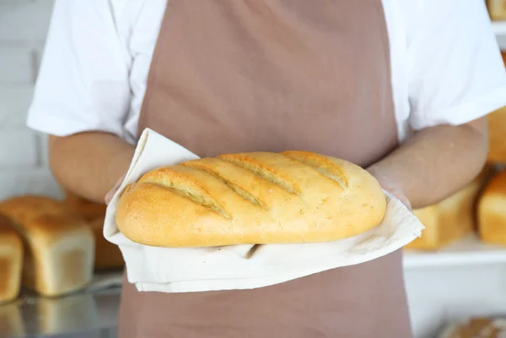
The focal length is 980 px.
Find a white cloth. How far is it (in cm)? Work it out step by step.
Position in the image: (235, 256)
Endpoints: (104, 233), (417, 236)
Apparent size = sqrt((417 - 104)**2 + (236 - 233)**2) = 313 px
Physical size ~ 34.0 cm
Depth = focal length * physical size / apparent size = 980 * 34.0 / 313 = 106.5 cm
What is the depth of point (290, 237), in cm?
107.6
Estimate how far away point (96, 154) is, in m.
1.30
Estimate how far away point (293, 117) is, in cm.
127.6
